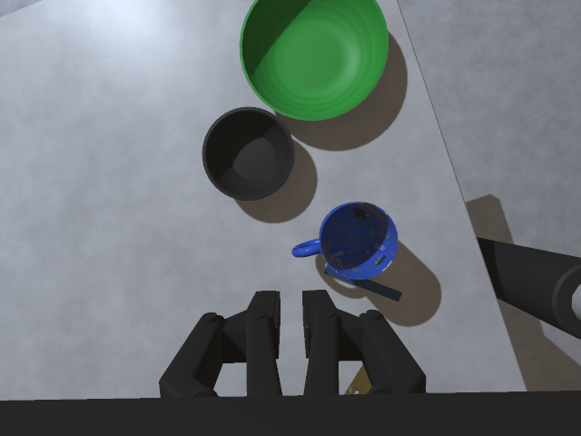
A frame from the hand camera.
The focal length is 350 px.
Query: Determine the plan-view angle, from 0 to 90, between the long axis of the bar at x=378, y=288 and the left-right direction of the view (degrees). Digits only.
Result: 21
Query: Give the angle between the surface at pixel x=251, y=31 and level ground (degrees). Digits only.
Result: 59
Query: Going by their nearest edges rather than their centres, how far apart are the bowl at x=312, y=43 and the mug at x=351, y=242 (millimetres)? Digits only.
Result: 93
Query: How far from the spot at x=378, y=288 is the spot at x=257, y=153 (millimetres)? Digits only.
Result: 215
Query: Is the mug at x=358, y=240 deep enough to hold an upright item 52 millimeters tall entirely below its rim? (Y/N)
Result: Y.
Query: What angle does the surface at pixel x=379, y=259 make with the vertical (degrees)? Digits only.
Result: 2
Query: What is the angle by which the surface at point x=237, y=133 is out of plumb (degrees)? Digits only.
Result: 50
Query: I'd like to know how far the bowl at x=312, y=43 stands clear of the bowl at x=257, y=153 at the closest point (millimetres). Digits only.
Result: 4
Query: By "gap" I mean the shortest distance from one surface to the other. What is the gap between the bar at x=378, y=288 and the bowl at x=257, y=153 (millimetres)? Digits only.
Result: 108
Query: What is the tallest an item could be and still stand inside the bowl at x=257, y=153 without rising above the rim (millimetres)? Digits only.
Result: 33
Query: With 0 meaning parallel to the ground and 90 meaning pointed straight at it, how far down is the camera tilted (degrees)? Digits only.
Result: 86
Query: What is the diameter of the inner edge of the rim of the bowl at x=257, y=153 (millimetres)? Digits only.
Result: 96
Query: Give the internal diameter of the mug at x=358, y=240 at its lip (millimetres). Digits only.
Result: 71
